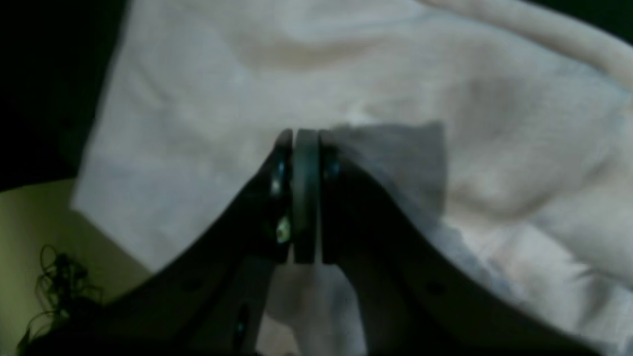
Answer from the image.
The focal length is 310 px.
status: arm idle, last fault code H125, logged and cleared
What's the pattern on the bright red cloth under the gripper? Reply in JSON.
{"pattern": null, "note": "the cloth is pale grey, not bright red, and no clear pattern is visible"}

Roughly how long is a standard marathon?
A marathon is about 42.2 km long.

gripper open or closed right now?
Closed, or very nearly

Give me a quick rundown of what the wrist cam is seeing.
A rumpled, pale grey piece of fabric fills most of the view, with dark gripper fingers in front of it at the centre. The background is very dark along the top, and there's a yellowish patch with a dark tangled shape at the lower left. The image is dim and rather blurry.

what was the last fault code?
H125

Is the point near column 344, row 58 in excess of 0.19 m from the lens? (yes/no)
No

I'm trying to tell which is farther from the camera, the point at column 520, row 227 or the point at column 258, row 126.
The point at column 258, row 126 is farther.

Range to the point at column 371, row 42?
Depth: 0.118 m.

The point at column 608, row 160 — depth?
About 0.094 m.

